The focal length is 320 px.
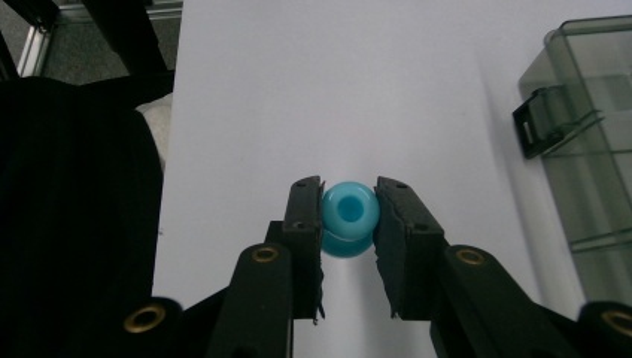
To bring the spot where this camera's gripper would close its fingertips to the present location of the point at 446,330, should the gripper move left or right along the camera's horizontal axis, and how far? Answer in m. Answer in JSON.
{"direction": "right", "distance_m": 0.018}

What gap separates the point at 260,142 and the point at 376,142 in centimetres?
6.6

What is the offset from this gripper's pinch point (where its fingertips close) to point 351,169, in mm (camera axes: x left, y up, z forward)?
(-11, 14, 64)

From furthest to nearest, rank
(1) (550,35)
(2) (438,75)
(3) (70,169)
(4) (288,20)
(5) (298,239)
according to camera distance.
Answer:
(3) (70,169)
(4) (288,20)
(2) (438,75)
(1) (550,35)
(5) (298,239)

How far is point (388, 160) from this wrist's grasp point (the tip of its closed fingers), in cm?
7.4

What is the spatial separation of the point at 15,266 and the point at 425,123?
269mm

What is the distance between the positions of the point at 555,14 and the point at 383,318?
8.26 inches

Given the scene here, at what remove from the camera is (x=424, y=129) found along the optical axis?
0.593ft

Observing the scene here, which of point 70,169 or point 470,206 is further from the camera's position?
point 70,169

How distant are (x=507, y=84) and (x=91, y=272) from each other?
0.989 ft

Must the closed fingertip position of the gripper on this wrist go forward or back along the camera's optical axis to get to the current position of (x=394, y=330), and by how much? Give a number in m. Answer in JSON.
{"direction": "forward", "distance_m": 0.036}

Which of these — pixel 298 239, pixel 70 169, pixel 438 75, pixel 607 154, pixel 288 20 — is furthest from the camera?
pixel 70 169

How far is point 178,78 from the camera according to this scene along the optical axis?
20.6 centimetres

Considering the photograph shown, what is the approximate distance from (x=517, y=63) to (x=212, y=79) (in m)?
0.18

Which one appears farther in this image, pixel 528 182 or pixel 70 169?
pixel 70 169

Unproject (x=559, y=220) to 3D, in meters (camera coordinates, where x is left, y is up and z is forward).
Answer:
(-0.121, -0.020, 0.158)

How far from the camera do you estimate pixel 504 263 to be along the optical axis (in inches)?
6.07

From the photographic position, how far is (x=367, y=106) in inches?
7.42

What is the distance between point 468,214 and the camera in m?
0.16

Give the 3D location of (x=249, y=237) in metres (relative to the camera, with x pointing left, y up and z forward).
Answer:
(0.034, -0.030, 0.169)

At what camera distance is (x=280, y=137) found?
18.6cm

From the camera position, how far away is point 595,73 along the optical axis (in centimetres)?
17.9

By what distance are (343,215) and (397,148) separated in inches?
3.98

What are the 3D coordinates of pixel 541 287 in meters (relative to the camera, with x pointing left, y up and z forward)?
(-0.106, -0.050, 0.149)

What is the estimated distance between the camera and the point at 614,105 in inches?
6.87

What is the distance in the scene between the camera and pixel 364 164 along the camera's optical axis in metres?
0.18

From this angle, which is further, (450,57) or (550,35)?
(450,57)
